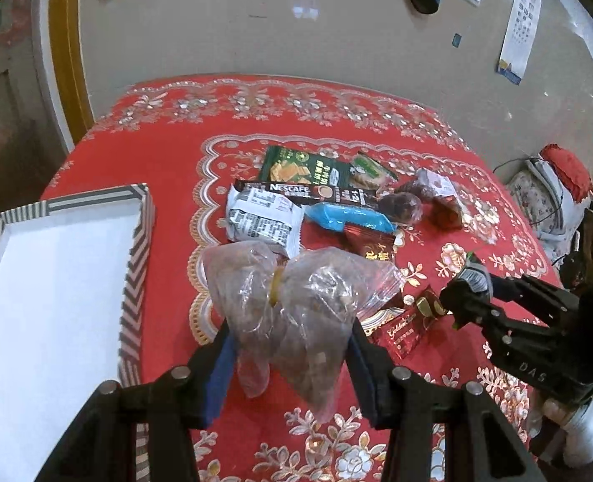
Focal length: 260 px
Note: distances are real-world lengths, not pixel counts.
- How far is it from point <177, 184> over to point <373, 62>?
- 62.5cm.
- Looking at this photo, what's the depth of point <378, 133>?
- 42.0cm.
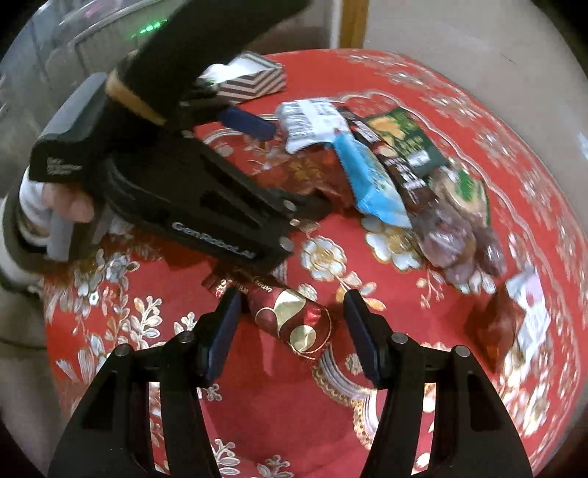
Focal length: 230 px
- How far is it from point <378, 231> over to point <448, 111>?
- 29.7cm.
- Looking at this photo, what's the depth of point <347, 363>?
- 11.4cm.
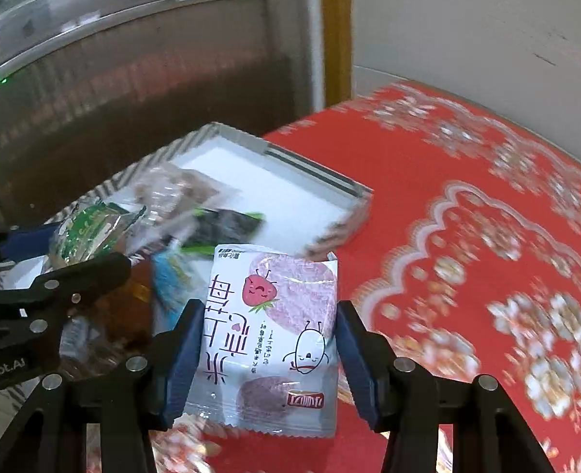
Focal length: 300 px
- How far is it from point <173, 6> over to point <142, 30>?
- 6.6cm.
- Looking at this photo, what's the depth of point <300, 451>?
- 14.3cm.
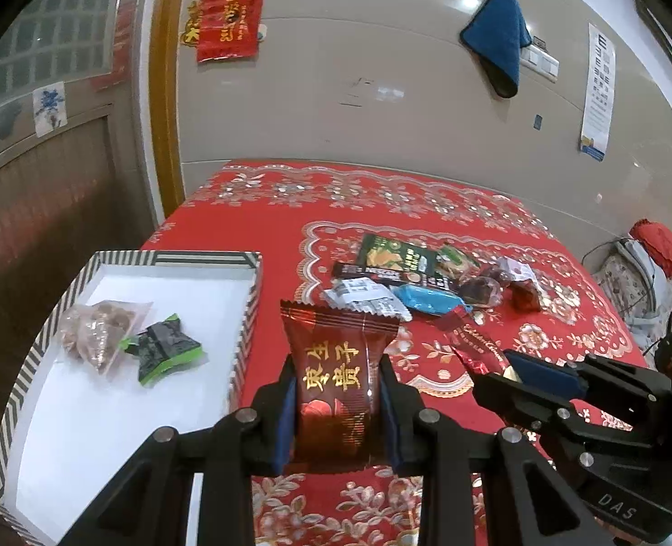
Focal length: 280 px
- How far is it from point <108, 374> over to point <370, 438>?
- 22.2cm.
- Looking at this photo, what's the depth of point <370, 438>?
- 9.0cm.
